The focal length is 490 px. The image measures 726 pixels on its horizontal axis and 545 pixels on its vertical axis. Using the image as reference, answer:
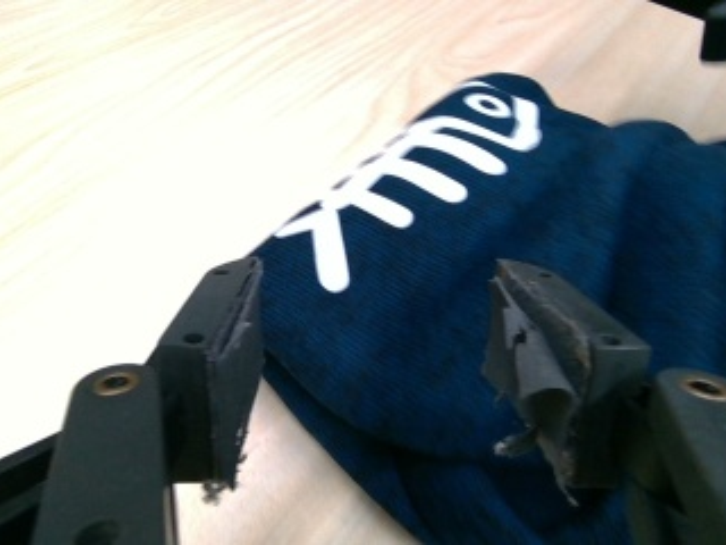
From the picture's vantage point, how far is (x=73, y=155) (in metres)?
0.23

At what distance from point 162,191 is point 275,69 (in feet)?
0.41

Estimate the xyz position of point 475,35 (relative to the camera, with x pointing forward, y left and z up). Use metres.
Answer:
(0.364, -0.082, 0.174)

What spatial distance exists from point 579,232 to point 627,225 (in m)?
0.03

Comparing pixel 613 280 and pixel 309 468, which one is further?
pixel 613 280

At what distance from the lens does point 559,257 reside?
0.18m

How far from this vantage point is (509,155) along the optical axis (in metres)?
0.20

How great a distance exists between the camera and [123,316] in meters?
0.19

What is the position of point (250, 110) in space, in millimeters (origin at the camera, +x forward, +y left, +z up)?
(276, 64, 93)

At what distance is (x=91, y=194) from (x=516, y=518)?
0.22m

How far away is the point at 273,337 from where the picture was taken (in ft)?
0.51

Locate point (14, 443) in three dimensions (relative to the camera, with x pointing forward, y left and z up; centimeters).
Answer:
(15.2, 11.3, -5.6)

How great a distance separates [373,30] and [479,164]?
206mm

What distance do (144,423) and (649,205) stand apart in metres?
0.21

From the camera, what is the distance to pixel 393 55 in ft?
1.09

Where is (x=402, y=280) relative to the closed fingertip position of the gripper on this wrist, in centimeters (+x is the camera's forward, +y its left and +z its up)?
(5.0, -0.9, 0.4)

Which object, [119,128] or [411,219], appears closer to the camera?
[411,219]

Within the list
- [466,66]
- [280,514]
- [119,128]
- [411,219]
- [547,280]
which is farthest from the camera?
[466,66]

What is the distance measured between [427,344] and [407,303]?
1.5 centimetres

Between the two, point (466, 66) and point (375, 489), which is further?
point (466, 66)

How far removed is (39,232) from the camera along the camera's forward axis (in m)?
0.20

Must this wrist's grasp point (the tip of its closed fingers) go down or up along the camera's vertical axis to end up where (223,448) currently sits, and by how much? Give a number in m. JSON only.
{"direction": "down", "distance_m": 0.021}

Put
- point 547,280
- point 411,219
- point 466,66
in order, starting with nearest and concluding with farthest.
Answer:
point 547,280 → point 411,219 → point 466,66

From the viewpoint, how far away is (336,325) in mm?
156

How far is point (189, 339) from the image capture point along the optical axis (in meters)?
0.07

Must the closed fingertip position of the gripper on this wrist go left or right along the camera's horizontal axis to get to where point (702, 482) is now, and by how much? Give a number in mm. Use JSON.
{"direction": "right", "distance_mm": 33}

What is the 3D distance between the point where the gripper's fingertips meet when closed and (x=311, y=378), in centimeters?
5.1
